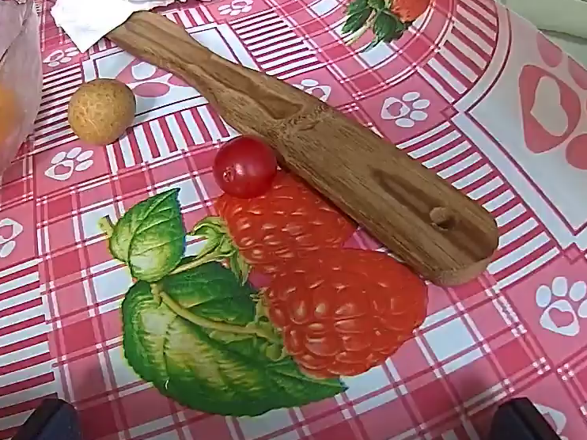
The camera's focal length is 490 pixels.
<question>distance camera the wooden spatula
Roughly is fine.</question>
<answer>14 centimetres</answer>
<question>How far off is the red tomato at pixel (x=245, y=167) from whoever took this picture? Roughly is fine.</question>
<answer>14 centimetres</answer>
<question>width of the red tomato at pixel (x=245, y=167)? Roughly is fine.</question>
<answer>2 centimetres</answer>
